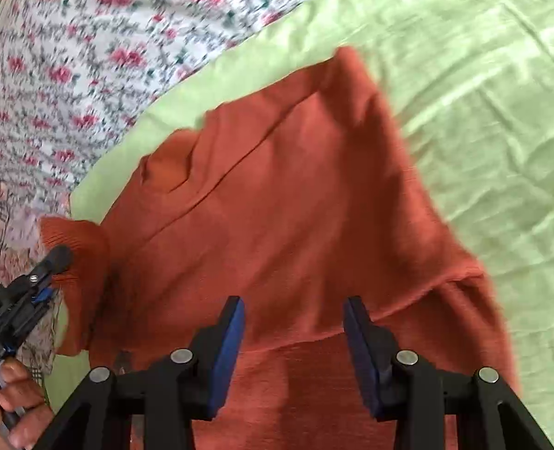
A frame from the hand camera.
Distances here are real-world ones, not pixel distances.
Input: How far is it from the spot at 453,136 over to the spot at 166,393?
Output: 20.8 centimetres
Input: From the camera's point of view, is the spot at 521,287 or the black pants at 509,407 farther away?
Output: not in frame
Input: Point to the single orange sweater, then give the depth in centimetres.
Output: 296,212, 21.5 centimetres
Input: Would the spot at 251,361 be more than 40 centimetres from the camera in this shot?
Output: no
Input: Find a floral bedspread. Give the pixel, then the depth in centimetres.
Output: 120,32, 27.8 centimetres
